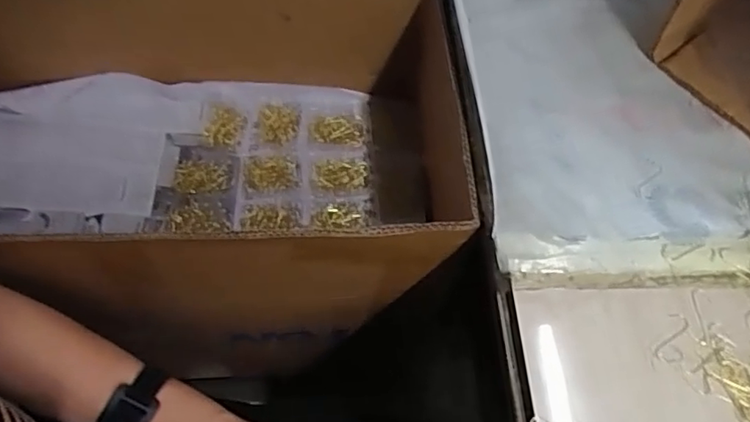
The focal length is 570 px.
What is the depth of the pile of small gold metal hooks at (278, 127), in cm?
73.4
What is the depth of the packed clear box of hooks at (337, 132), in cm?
73.2
